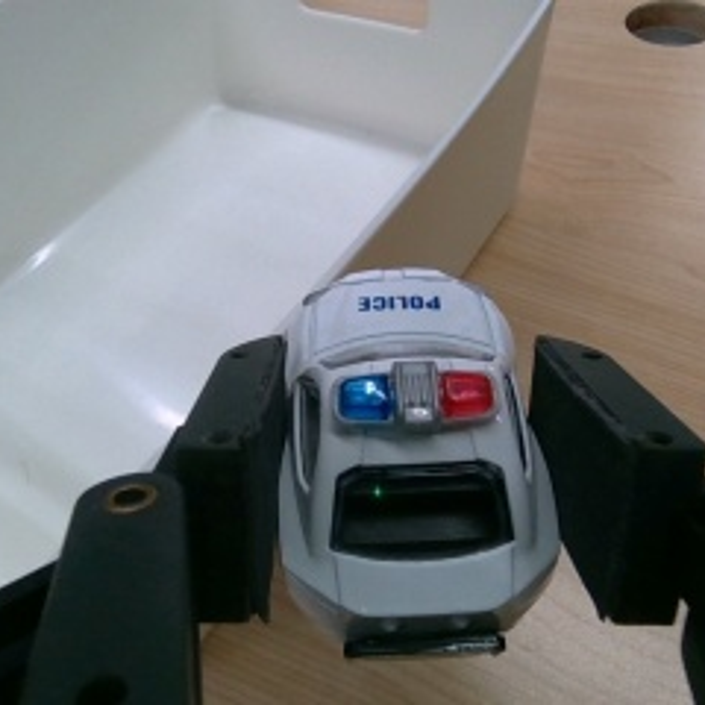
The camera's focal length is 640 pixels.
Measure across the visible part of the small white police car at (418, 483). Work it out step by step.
True span ≈ 5.3 cm
Edge pixels: (418, 271), (418, 653)
Apparent span = 653 - 271 = 382 px
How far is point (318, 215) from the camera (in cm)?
28.8
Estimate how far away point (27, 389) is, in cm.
25.0
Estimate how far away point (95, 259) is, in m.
0.289
